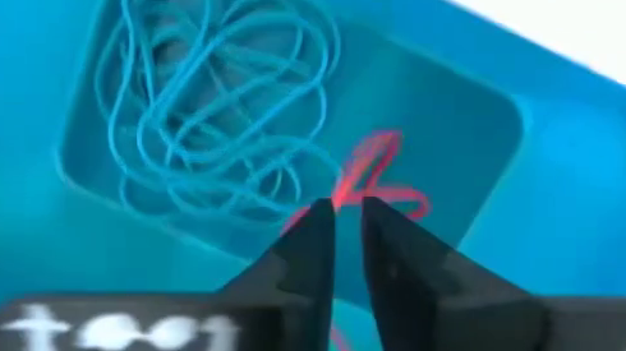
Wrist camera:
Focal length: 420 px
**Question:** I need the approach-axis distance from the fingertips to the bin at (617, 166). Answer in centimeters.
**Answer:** 1.1

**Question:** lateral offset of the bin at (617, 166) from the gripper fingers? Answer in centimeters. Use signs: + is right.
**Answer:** 7.6

